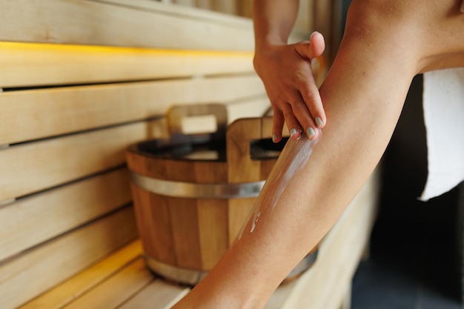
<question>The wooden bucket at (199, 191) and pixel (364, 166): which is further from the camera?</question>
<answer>wooden bucket at (199, 191)</answer>
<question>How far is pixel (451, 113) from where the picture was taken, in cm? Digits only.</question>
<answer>107.5</answer>
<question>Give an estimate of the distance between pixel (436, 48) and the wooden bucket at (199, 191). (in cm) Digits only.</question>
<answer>43.6</answer>
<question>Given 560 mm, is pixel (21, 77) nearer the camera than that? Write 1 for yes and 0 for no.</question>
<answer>0</answer>
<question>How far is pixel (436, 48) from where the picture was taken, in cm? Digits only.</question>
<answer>91.3</answer>
